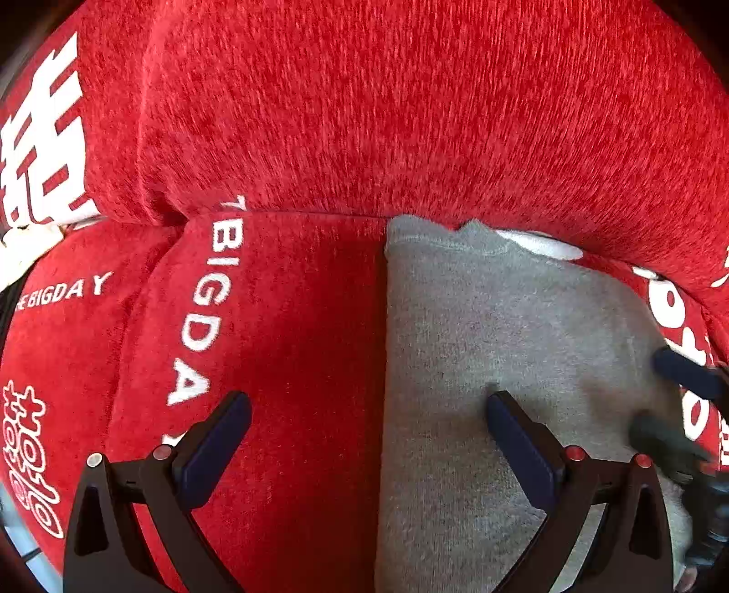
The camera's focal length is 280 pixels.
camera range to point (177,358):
16 centimeters
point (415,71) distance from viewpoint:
9 centimeters
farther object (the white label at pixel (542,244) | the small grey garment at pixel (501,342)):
the white label
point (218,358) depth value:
16 centimeters
